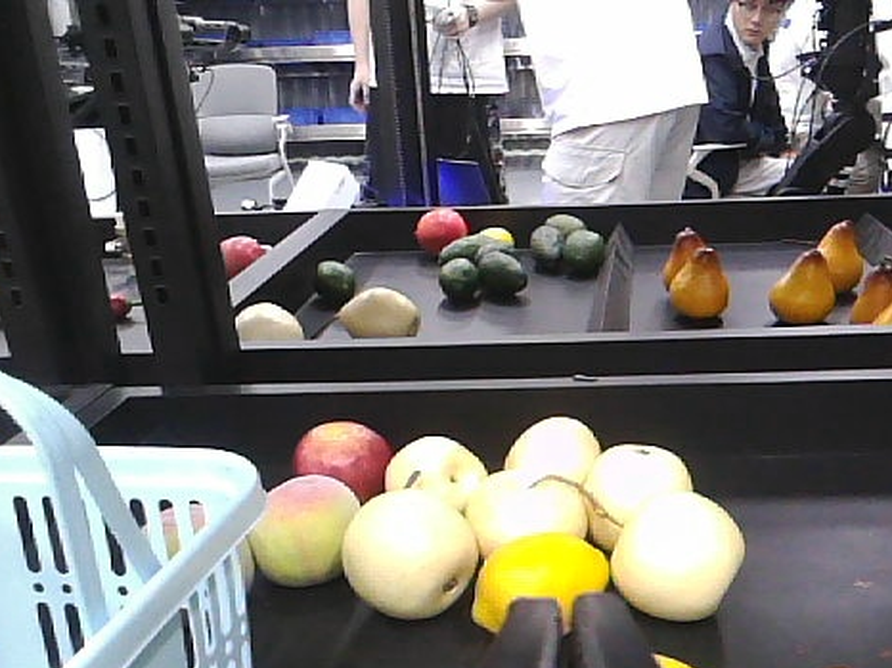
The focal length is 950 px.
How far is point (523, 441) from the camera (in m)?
0.722
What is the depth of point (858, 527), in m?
0.713
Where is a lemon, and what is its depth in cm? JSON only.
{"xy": [538, 573], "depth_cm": 57.0}
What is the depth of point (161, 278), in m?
0.822
